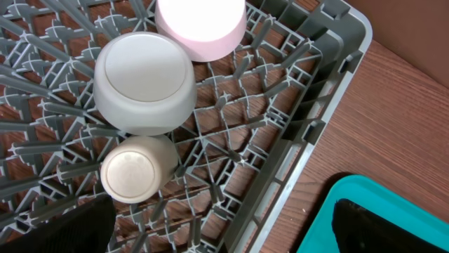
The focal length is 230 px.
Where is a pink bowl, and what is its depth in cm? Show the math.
Position in the image: (203, 24)
Endpoints: (158, 30), (244, 30)
Size in pixels = 244 - 158 = 86 px
Physical size ≈ 10.4 cm
Distance = focal length * physical size / size in pixels = 230 * 10.4 / 86 = 27.8 cm
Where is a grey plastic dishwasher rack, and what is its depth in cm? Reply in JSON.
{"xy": [326, 32], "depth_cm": 30.7}
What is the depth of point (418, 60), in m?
0.369
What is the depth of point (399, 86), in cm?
38.1
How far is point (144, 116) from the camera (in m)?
0.229
